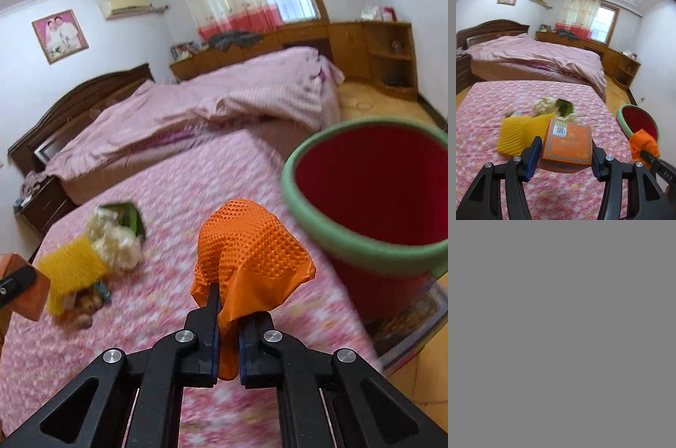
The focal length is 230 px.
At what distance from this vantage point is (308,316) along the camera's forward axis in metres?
0.157

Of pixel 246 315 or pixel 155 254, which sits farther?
pixel 155 254

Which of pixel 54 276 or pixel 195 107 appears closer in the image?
pixel 54 276

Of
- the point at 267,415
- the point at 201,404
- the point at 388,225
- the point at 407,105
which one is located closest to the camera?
the point at 267,415

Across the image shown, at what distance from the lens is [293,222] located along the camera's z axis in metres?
0.230

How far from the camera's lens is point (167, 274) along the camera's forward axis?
245mm

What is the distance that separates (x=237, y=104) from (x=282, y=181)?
0.577 metres

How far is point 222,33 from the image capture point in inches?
96.64

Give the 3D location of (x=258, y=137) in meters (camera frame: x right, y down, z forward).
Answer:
(0.114, -0.283, 0.735)

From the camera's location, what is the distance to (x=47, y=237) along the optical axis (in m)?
0.488

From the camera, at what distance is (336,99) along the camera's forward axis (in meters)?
0.960

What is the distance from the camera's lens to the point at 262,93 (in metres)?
0.668

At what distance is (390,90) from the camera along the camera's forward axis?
156.2 centimetres

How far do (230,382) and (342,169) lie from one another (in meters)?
0.326

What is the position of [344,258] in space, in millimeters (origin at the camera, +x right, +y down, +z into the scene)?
(102, 28, 179)

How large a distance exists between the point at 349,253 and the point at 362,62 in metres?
2.838

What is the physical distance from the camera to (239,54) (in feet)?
8.110

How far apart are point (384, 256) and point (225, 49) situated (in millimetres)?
3310

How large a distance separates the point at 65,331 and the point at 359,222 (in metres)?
0.520

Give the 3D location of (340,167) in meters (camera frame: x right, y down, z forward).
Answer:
(0.178, -0.088, 0.324)

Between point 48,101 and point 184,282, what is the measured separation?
8.107 feet

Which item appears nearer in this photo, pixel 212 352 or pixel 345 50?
pixel 212 352

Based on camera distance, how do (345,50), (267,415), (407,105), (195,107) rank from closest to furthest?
1. (267,415)
2. (195,107)
3. (407,105)
4. (345,50)
